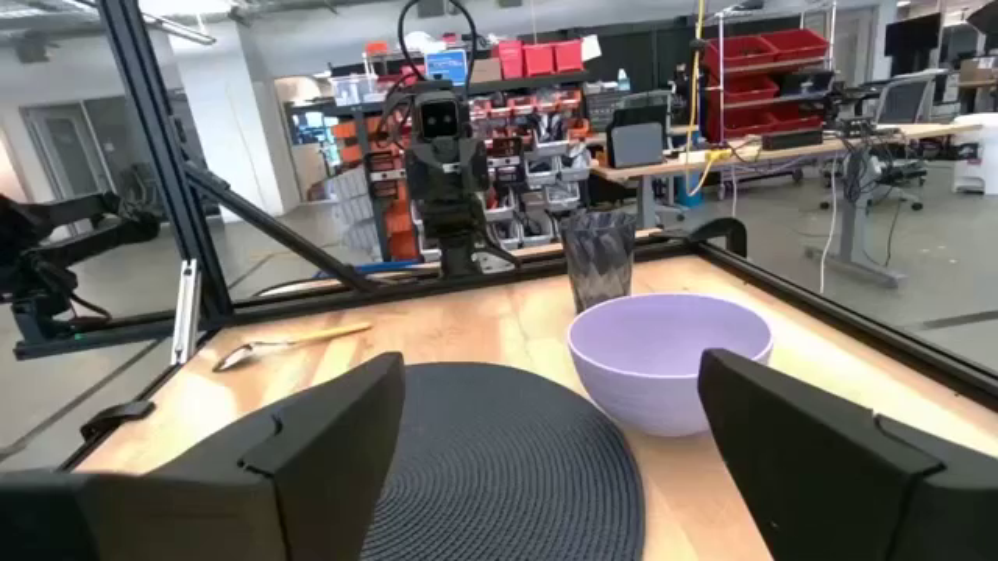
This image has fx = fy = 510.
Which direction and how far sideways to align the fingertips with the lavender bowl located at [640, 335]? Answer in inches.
right 4.4

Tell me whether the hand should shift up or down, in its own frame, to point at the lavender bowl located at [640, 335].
down

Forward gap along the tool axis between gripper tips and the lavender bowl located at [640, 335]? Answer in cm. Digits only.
30.6

